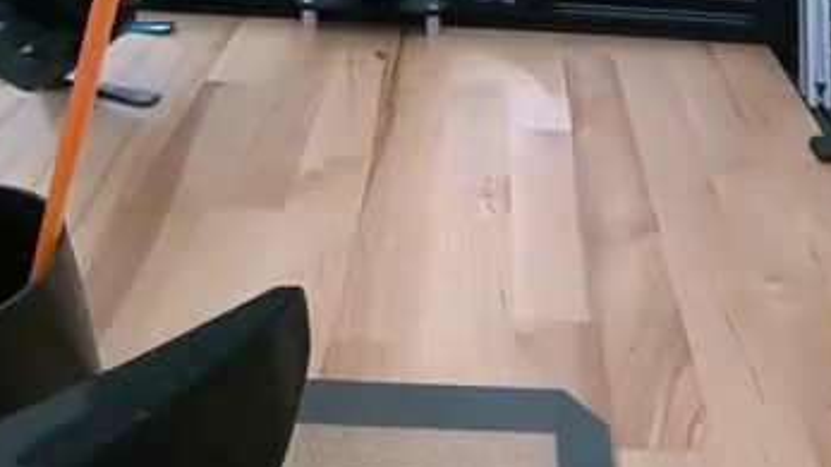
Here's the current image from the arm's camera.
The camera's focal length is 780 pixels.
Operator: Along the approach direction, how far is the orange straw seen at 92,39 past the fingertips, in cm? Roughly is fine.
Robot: That'd be 13 centimeters.
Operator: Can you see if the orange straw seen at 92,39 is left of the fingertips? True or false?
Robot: True
